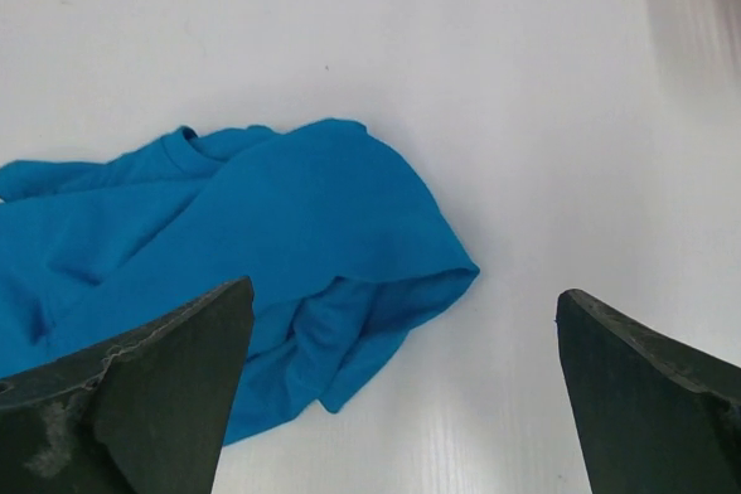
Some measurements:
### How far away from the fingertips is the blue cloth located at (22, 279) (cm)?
~32.9 centimeters

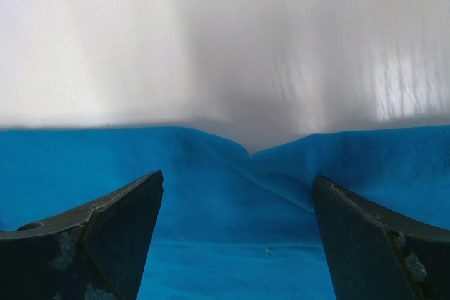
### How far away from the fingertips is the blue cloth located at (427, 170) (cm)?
~9.5 centimeters

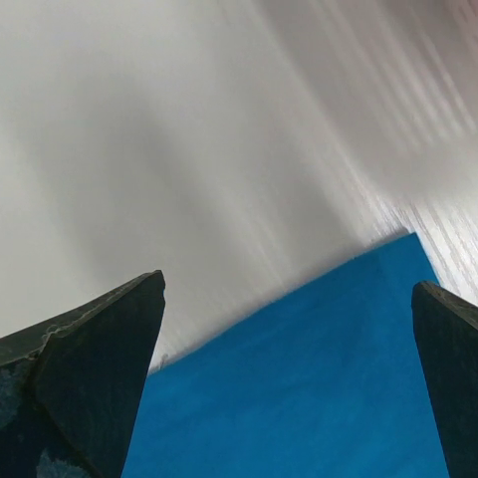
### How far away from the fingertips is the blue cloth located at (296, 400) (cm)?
~7.4 centimeters

